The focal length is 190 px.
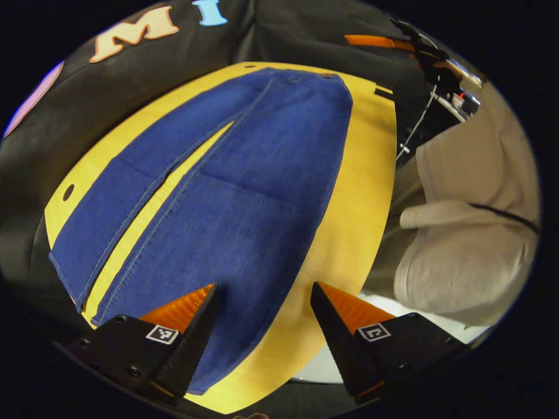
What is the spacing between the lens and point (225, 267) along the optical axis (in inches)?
6.03

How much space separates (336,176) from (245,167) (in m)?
0.109

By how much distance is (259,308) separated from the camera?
0.448 ft

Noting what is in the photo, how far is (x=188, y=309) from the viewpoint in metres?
0.090

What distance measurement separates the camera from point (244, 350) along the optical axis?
11.3cm

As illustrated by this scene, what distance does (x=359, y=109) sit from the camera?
1.089ft

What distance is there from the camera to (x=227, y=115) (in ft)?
0.931

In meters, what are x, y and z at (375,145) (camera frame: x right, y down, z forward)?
(0.155, -0.116, 0.254)

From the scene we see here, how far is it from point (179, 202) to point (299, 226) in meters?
0.135

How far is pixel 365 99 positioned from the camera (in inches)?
15.00

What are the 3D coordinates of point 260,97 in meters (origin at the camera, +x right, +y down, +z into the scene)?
(-0.033, -0.260, 0.316)

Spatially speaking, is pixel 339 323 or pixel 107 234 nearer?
pixel 339 323

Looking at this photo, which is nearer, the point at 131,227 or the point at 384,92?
the point at 131,227

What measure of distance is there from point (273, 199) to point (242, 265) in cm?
8.2

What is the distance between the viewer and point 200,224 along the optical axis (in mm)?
175

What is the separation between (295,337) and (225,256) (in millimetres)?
107

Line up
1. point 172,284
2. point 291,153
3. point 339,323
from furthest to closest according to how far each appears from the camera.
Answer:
1. point 291,153
2. point 172,284
3. point 339,323

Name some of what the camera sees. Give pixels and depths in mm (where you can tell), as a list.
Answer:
- waist (299,78)
- yellow wooden table (357,221): 186 mm
